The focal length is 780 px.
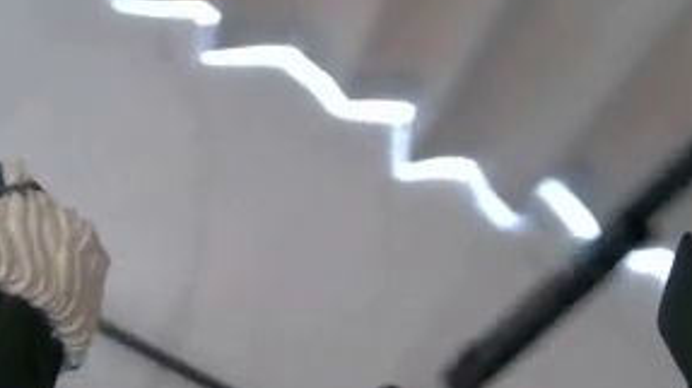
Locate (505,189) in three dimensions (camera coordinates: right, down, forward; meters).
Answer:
(0.234, -0.006, 1.167)

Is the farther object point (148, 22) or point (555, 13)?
point (148, 22)

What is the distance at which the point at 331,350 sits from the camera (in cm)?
117.4

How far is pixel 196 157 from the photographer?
4.171ft

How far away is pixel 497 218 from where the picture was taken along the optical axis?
1.269 m

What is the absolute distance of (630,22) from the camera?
0.912 meters

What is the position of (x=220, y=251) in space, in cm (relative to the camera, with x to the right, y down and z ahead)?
(-19.7, 9.0, 120.7)

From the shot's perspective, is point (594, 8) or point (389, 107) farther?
point (389, 107)

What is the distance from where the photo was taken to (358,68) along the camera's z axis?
1.136 meters

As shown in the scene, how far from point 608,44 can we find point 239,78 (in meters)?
0.627

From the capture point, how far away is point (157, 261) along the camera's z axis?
3.857ft

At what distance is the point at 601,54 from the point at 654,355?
60.5 cm

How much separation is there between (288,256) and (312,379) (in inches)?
7.91

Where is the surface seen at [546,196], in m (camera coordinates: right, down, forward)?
(0.291, 0.004, 1.155)

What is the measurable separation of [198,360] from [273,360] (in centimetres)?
11.1

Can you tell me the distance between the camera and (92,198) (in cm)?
119.6

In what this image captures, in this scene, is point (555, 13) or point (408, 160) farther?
point (408, 160)

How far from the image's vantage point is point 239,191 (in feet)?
4.134

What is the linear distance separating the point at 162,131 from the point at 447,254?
50.8cm

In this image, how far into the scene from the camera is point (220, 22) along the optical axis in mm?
1176

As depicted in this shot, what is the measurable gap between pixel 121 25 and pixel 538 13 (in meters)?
0.726
